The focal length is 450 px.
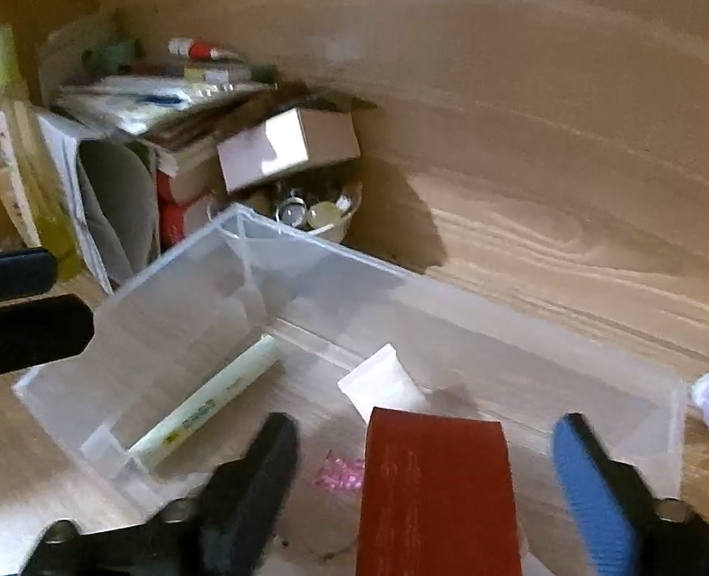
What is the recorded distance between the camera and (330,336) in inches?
10.75

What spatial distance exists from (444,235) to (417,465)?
0.209m

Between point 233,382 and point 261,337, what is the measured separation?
33 millimetres

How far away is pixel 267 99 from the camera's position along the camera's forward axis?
26.4cm

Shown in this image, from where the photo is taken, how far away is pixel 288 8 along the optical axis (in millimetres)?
283

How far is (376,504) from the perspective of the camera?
138 mm

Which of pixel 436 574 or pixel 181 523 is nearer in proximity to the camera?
pixel 181 523

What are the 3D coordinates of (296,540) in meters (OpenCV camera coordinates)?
(-0.031, 0.116, 0.182)

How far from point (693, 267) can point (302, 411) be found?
266 millimetres

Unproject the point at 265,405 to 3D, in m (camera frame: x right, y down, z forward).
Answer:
(-0.052, 0.066, 0.244)

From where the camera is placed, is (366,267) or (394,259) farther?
(394,259)

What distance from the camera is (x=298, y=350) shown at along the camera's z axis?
275mm

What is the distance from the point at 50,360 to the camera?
0.111 metres

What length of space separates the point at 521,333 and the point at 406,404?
6.3 centimetres

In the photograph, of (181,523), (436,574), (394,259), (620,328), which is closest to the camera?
(181,523)

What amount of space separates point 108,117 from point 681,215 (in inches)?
14.60

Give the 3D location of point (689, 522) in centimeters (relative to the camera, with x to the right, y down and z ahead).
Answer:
(6.1, 4.4, 5.7)

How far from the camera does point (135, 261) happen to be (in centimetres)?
30.9

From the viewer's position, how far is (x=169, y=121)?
24.2 cm

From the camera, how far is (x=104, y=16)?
350 mm

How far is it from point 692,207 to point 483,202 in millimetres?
143

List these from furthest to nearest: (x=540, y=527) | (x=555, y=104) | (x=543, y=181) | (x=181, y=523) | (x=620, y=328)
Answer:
1. (x=620, y=328)
2. (x=543, y=181)
3. (x=555, y=104)
4. (x=540, y=527)
5. (x=181, y=523)

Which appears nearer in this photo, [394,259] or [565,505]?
[565,505]
